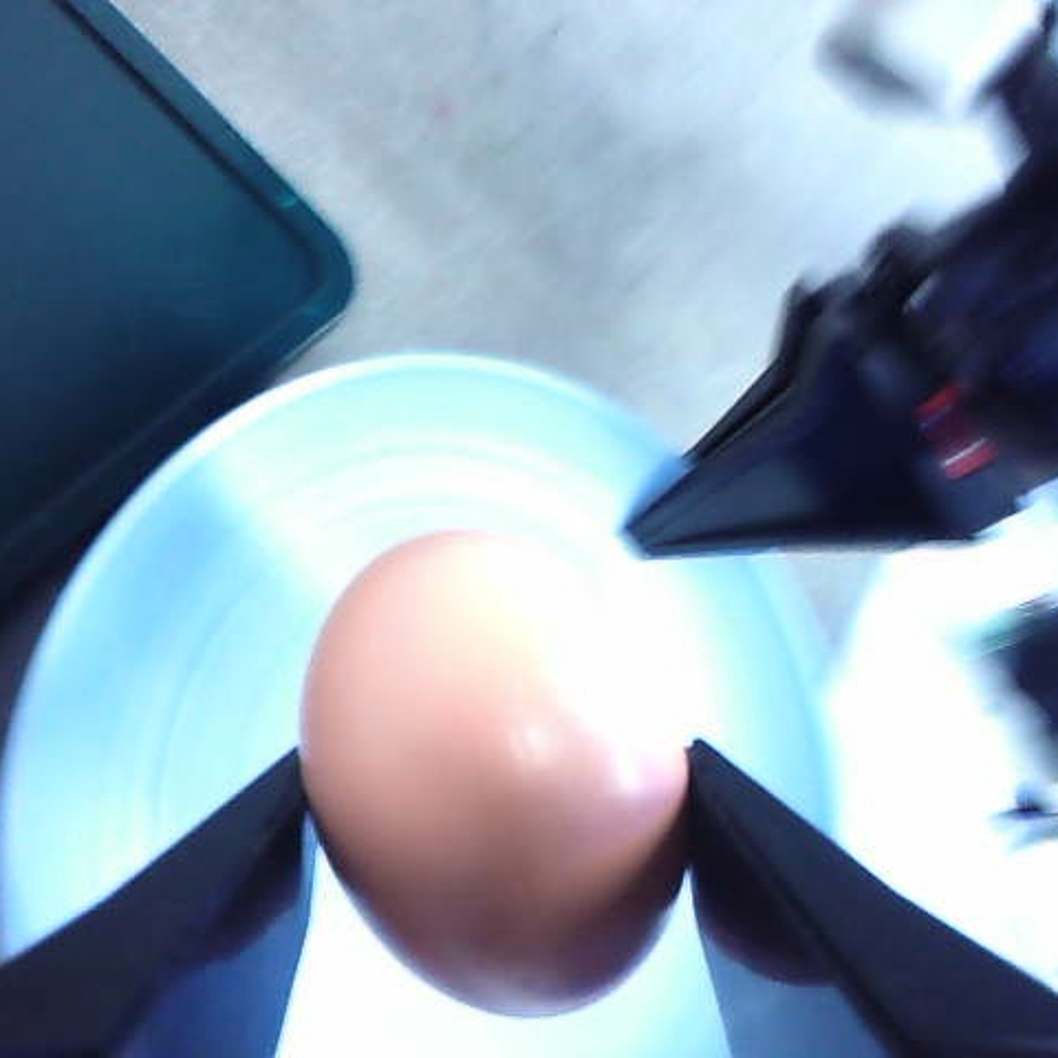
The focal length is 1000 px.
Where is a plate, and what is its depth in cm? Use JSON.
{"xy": [162, 693], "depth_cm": 25.0}
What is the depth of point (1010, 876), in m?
0.381
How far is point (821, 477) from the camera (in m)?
0.236
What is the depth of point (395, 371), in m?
0.248
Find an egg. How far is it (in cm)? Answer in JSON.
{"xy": [494, 783], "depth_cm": 10.0}
